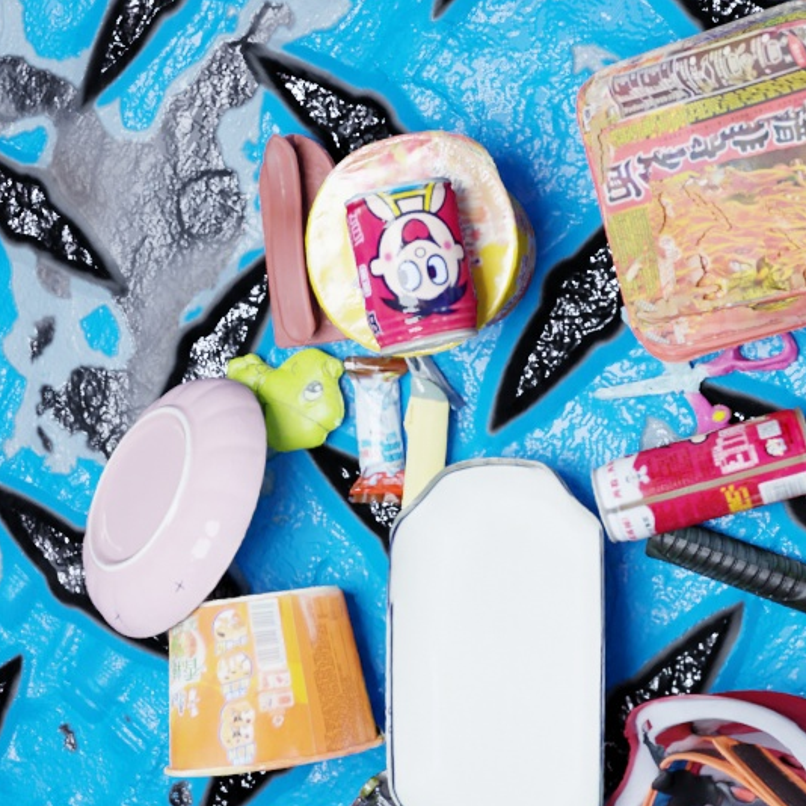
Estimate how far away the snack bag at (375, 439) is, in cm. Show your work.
Opposite edges: (375, 357), (375, 503)
Physical size across the view ≈ 10.2 cm
Size in pixels = 503 − 357 = 146 px
Focal length ≈ 1380 px
Depth = focal length × physical size ÷ size in pixels = 1380 × 10.2 ÷ 146 = 96.4 cm
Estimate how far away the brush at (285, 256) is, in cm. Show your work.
Opposite edges: (293, 135), (308, 345)
Physical size across the view ≈ 14.5 cm
Size in pixels = √((308 − 293)² + (345 − 135)²) = 211 px
Depth = focal length × physical size ÷ size in pixels = 1380 × 14.5 ÷ 211 = 94.8 cm
